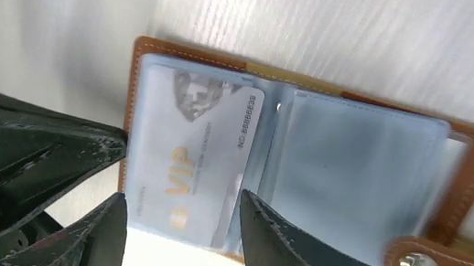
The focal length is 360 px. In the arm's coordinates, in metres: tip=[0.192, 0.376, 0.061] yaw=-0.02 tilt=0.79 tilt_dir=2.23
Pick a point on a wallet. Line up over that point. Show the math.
Wallet: at (381, 177)
Going straight down, the gripper lands at: (214, 180)
Error right in the picture ≈ 0.069 m
Error up in the picture ≈ 0.011 m
Picture right, in the arm's axes = (cos(yaw), sin(yaw)) = (cos(-0.02), sin(-0.02)) = (1.000, -0.020)
Picture up, in the arm's axes = (-sin(yaw), cos(yaw)) = (0.020, 1.000)
Move = error right · picture right + error up · picture up = 0.069 · (1.000, -0.020) + 0.011 · (0.020, 1.000) = (0.069, 0.010) m
Goal = tip + move = (0.192, 0.376) + (0.069, 0.010) = (0.261, 0.386) m
Length of the move = √(0.069² + 0.010²) = 0.070 m
Already lined up (within 0.02 m)? 0.070 ≥ 0.02, so no
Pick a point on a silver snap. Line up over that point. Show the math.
Silver snap: at (417, 264)
Going straight down, the gripper lands at: (214, 180)
Error right in the picture ≈ 0.086 m
Error up in the picture ≈ -0.015 m
Picture right, in the arm's axes = (cos(yaw), sin(yaw)) = (cos(-0.02), sin(-0.02)) = (1.000, -0.020)
Picture up, in the arm's axes = (-sin(yaw), cos(yaw)) = (0.020, 1.000)
Move = error right · picture right + error up · picture up = 0.086 · (1.000, -0.020) + (-0.015) · (0.020, 1.000) = (0.086, -0.017) m
Goal = tip + move = (0.192, 0.376) + (0.086, -0.017) = (0.278, 0.359) m
Length of the move = √(0.086² + (-0.017)²) = 0.088 m
Already lined up (within 0.02 m)? 0.088 ≥ 0.02, so no
